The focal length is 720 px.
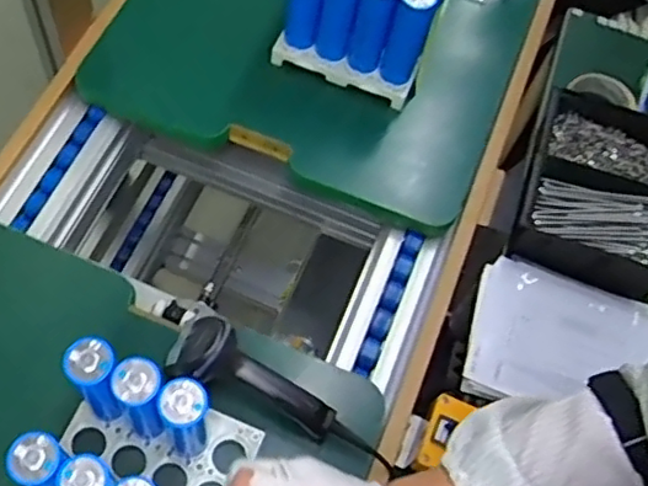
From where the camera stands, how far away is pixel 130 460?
666mm

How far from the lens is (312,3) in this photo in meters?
0.863

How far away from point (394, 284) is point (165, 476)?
1.098ft

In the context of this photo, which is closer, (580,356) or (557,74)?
(580,356)

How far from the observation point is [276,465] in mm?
507

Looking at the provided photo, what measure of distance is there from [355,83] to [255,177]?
192 mm

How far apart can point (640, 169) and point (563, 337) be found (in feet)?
0.768

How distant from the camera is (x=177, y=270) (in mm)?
1366

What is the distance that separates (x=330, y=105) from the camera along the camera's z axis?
94.0cm

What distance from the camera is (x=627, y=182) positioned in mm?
860

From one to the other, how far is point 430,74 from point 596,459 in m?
0.674

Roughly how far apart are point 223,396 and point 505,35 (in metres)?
0.657

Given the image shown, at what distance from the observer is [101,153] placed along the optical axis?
2.979 feet

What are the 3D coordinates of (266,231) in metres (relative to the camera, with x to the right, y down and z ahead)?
(-0.114, -0.021, 1.405)

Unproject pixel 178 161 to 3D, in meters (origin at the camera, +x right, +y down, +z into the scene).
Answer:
(-0.208, -0.116, 1.024)

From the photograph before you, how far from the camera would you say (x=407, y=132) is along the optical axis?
0.916 meters

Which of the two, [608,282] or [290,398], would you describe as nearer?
[290,398]

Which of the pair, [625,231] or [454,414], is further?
[625,231]

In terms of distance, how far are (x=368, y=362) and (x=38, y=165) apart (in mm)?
460

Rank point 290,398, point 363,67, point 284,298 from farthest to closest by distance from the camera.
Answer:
point 284,298
point 363,67
point 290,398

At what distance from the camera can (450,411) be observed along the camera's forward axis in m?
0.745

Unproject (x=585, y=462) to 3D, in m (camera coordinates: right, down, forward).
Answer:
(0.175, 0.148, 0.498)

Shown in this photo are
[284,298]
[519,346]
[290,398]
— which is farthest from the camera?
[284,298]
